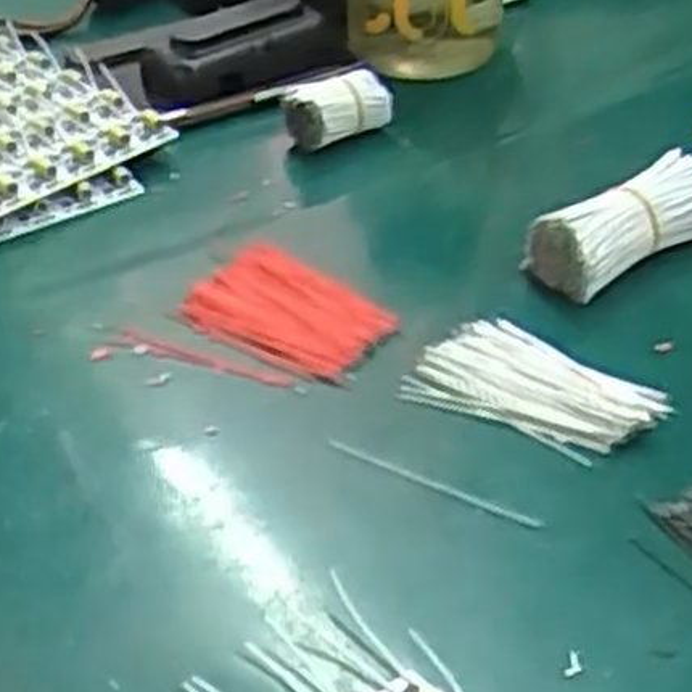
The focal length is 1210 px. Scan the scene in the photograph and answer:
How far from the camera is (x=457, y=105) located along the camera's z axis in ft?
2.166

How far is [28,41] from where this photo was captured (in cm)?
69.2

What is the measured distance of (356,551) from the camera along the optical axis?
399 mm

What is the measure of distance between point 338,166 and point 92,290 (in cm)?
15.1

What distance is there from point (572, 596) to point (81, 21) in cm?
50.2

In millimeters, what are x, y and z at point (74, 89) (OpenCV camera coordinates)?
(-145, -137, 634)

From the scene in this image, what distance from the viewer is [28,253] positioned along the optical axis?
551mm

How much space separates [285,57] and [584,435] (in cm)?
30.3

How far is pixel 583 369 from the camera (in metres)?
0.462

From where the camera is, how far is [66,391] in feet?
1.534

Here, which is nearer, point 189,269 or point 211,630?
point 211,630

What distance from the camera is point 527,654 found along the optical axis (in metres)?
0.373

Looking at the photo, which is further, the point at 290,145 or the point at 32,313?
the point at 290,145

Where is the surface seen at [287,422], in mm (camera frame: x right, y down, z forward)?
(-22, 29, 455)

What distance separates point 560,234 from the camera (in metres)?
0.500

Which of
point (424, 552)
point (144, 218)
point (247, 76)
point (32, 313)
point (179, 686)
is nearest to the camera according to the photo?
point (179, 686)

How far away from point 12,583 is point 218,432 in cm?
9.6

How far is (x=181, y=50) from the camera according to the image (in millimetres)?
631

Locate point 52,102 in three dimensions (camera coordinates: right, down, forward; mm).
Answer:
(-155, -129, 626)

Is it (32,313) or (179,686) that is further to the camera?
(32,313)

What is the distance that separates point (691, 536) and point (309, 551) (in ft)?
0.412

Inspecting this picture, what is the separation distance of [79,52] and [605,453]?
39.2 cm

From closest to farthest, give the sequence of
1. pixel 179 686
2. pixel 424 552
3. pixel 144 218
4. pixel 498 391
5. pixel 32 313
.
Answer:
pixel 179 686 < pixel 424 552 < pixel 498 391 < pixel 32 313 < pixel 144 218
